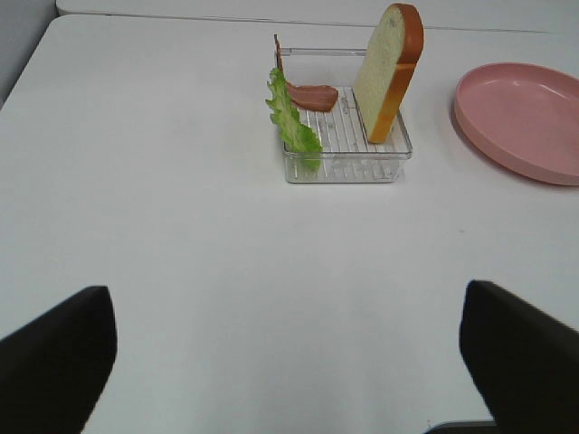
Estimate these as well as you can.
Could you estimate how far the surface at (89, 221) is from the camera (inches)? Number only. 17.0
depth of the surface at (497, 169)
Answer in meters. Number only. 0.519
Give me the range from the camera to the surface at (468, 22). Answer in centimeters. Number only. 73.5
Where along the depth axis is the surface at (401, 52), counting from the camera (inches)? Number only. 17.7
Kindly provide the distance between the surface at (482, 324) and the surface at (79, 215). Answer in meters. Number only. 0.411
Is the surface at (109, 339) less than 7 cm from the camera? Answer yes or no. no
